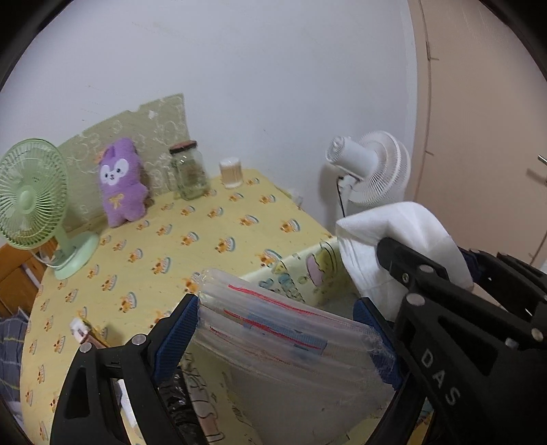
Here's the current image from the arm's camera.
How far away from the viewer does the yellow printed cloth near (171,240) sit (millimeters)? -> 370mm
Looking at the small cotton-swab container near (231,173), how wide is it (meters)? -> 0.055m
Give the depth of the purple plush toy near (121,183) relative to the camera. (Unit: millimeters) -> 397mm
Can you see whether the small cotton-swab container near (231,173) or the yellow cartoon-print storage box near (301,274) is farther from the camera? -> the small cotton-swab container
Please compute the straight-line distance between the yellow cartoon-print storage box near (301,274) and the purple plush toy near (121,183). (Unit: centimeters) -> 48.1cm
